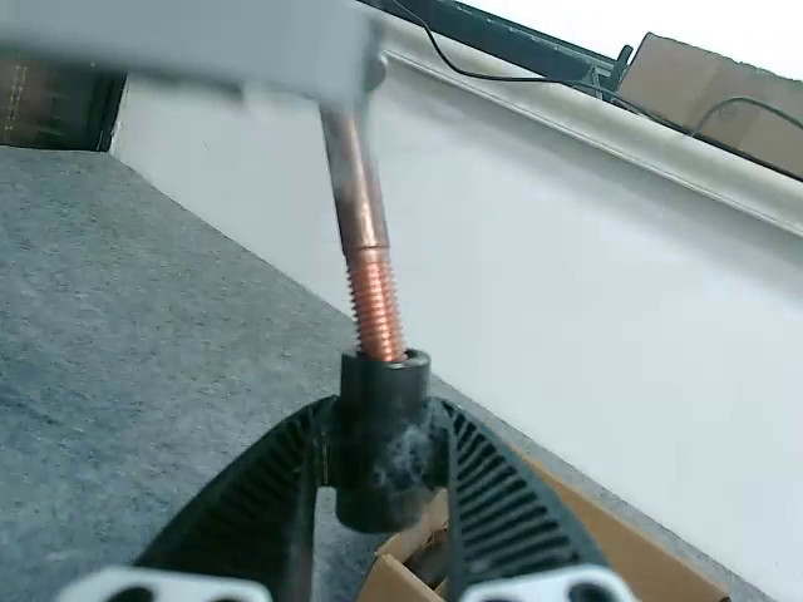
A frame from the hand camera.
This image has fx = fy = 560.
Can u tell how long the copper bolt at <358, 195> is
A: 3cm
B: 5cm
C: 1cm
B
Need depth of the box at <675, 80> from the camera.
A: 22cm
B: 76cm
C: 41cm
C
